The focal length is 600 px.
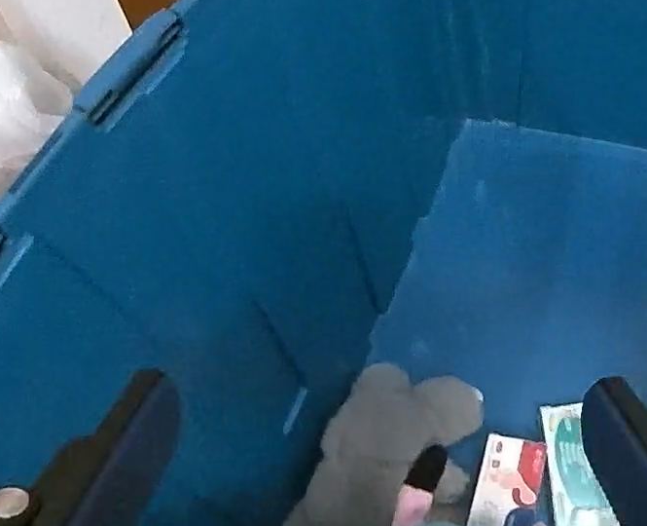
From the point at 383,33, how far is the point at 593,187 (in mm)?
245

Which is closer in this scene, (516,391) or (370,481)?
(370,481)

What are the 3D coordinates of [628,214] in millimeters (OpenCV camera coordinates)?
(264, -39, 471)

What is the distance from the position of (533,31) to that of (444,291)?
240 millimetres

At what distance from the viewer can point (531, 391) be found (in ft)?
1.34

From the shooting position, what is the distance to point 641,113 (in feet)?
1.57

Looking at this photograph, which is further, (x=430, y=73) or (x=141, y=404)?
(x=430, y=73)

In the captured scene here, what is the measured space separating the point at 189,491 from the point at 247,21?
23.5cm

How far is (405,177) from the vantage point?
465 millimetres

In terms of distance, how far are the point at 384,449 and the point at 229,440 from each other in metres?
0.09

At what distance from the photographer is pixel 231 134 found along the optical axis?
0.903ft

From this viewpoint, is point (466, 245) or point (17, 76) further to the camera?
point (17, 76)

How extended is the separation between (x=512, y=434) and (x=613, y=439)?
324 millimetres

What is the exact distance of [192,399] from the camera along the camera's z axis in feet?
0.93

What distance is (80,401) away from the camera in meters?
0.22

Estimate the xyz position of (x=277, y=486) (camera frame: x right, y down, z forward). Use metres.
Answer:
(-0.031, 0.144, 0.367)

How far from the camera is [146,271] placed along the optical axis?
0.799 ft

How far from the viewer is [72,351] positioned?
0.21 meters

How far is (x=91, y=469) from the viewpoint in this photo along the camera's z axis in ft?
0.28

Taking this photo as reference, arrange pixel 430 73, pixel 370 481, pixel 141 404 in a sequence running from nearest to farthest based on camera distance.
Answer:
pixel 141 404 < pixel 370 481 < pixel 430 73

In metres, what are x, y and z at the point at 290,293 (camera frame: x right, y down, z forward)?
(-0.019, 0.018, 0.348)

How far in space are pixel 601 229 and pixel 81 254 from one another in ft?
1.37

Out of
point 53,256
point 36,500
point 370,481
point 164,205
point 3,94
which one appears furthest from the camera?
point 3,94
